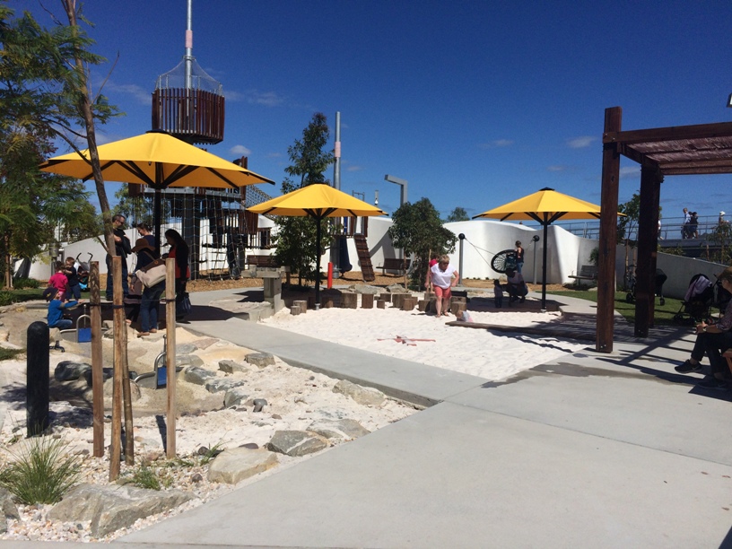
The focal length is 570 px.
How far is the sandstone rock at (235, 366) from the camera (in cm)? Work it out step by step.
Opposite edges: (218, 367), (247, 368)
Actual size ≈ 35.2 cm
Apparent size = sqrt((247 - 218)^2 + (368 - 367)^2) = 29 px
Distance = focal length * actual size / apparent size = 570 * 35.2 / 29 = 691.9 cm
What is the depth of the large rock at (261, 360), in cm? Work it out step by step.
Opposite edges: (244, 360), (274, 360)
Actual size ≈ 37.8 cm
Apparent size = 274 - 244 = 30 px
Distance = focal length * actual size / apparent size = 570 * 37.8 / 30 = 718.2 cm
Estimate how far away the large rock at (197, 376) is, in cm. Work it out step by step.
Opposite edges: (185, 369), (215, 376)
Actual size ≈ 35.1 cm
Apparent size = sqrt((215 - 185)^2 + (376 - 369)^2) = 31 px
Distance = focal length * actual size / apparent size = 570 * 35.1 / 31 = 645.4 cm
